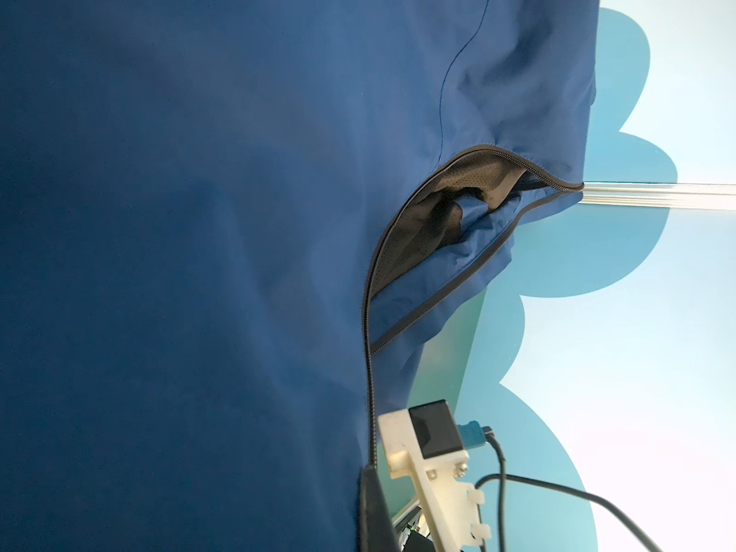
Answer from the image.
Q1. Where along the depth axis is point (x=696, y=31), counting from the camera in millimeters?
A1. It's about 443 mm away.

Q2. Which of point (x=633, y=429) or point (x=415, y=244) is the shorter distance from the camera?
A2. Point (x=415, y=244), I think.

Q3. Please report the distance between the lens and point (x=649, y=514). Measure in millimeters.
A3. I'd say 551 mm.

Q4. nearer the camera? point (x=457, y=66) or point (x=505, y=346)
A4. Closer: point (x=457, y=66)

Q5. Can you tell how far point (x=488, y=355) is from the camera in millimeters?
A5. About 737 mm from the camera.

